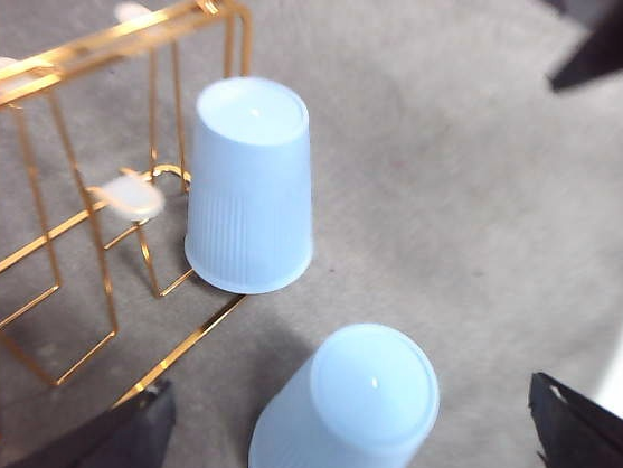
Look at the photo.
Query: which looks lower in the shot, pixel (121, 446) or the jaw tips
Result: pixel (121, 446)
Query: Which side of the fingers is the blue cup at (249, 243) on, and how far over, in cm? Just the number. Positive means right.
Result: -6.1
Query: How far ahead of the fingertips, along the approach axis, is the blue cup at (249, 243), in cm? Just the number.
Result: 17.5
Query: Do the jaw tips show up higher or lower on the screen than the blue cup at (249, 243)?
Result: lower
